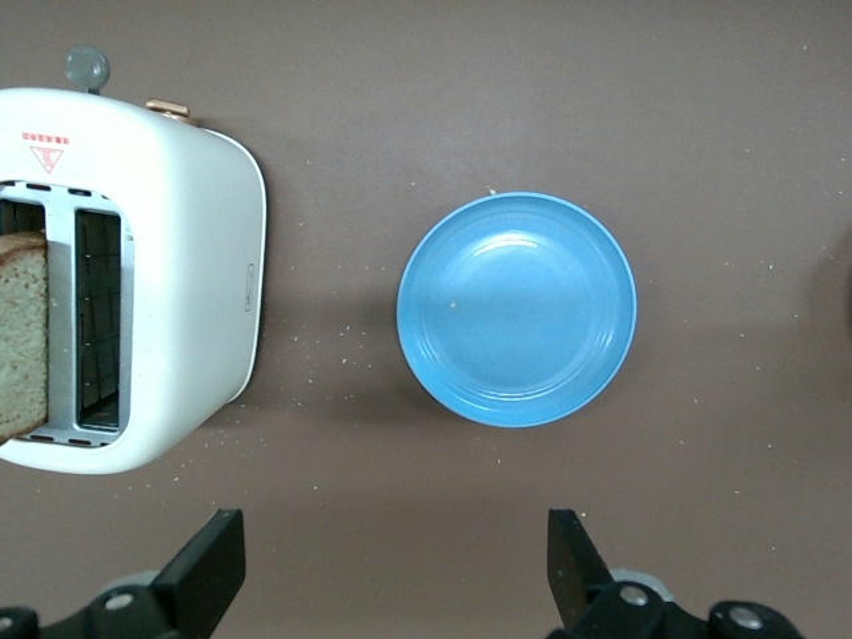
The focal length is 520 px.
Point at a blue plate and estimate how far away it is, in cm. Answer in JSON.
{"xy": [518, 310], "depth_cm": 44.6}
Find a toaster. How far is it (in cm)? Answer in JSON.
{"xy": [175, 280], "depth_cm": 29.0}
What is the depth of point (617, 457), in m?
0.482
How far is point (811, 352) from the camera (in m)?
0.462
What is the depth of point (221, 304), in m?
0.353
